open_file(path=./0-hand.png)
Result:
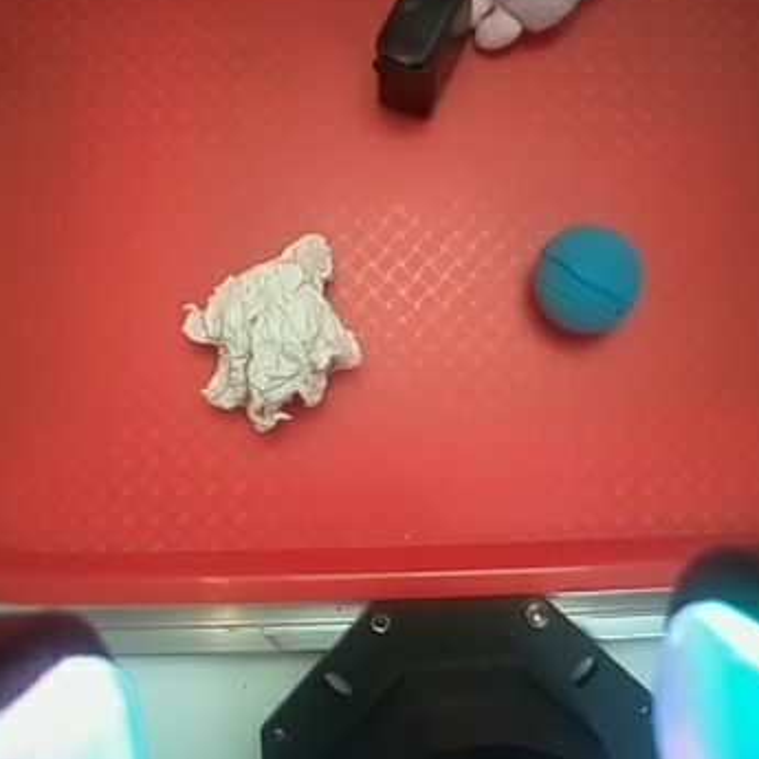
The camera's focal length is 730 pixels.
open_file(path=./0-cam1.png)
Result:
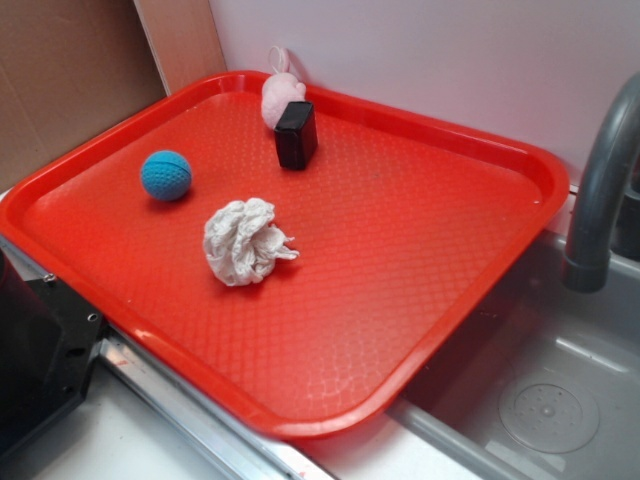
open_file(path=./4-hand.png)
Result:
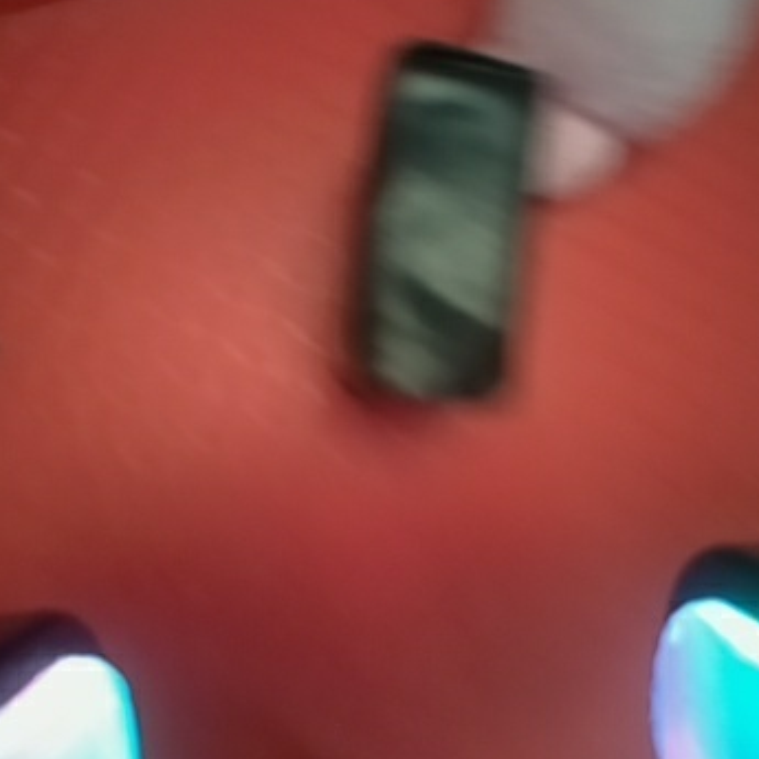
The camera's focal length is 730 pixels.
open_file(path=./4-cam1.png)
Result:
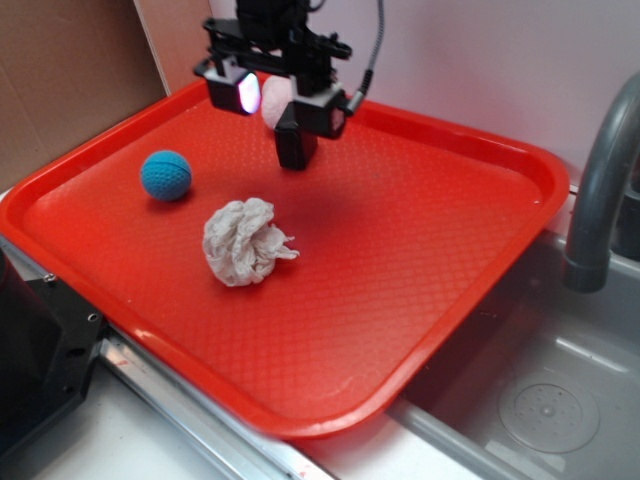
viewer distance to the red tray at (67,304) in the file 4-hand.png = 121 millimetres.
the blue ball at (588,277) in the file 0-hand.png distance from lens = 251 millimetres.
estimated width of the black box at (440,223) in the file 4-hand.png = 20 millimetres.
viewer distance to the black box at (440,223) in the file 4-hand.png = 91 millimetres.
